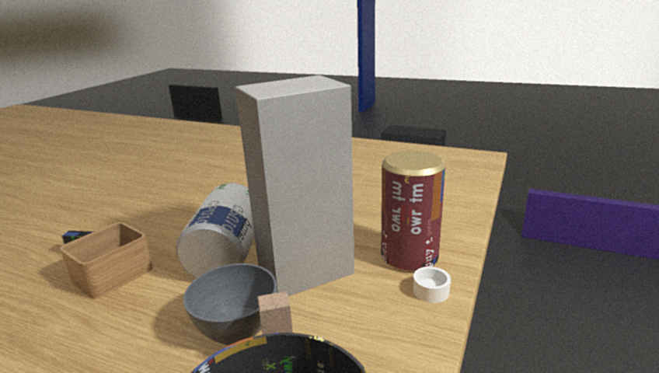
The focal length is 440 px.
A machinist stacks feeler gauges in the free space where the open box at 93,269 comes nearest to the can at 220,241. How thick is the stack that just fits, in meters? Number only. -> 0.045
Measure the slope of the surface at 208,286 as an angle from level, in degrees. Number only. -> 76
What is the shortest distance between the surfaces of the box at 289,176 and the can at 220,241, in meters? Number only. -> 0.006
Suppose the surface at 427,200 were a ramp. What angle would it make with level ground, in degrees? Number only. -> 90
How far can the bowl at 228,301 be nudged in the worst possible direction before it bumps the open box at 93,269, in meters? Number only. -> 0.110
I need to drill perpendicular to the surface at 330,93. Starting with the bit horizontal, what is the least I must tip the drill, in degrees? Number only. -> 0
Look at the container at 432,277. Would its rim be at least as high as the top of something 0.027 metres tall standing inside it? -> no
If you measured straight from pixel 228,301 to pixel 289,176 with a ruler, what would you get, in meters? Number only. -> 0.144
